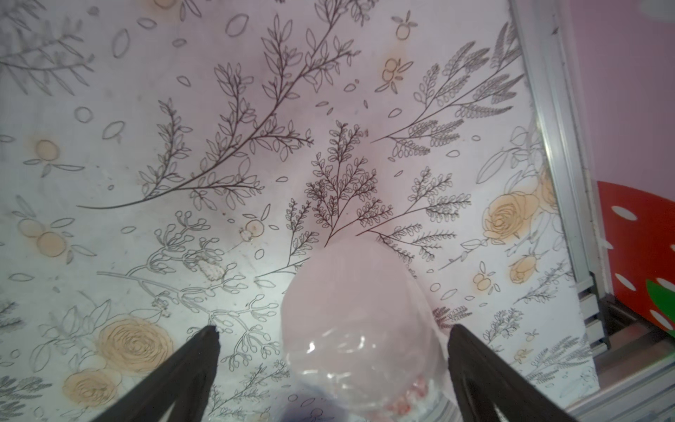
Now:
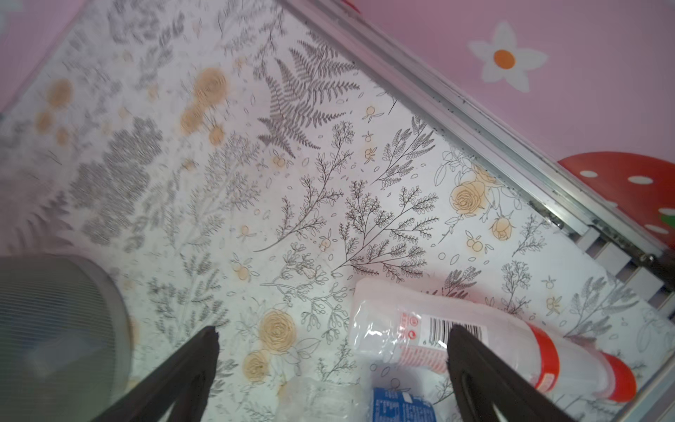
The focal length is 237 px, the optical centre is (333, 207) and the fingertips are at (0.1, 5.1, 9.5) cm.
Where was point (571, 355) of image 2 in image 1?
out of view
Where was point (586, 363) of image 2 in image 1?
out of view
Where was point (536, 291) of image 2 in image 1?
[514, 341]
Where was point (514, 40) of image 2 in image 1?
out of view
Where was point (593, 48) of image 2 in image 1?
out of view
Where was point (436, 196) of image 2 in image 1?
[469, 200]
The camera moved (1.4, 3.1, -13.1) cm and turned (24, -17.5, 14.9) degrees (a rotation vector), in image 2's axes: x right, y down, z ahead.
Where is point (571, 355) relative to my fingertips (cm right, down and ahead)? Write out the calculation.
Match in image 1: out of view, so can't triangulate
Depth by eye ≈ 17.2 cm
Right of the camera ≈ 17.4 cm
Down from the camera ≈ 10.1 cm
Offset = (right, down, depth) - fingertips = (17.4, 10.1, 17.2) - (0.1, 5.1, 9.5) = (17.3, 5.0, 7.7) cm
Between the fingers? no
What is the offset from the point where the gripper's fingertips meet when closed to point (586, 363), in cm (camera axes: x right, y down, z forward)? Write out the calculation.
Match in image 1: out of view, so can't triangulate
Depth by eye ≈ 17.2 cm
Right of the camera ≈ 18.4 cm
Down from the camera ≈ 10.6 cm
Offset = (right, down, depth) - fingertips = (18.4, 10.6, 17.2) - (0.1, 5.1, 9.5) = (18.3, 5.5, 7.7) cm
Between the fingers? no
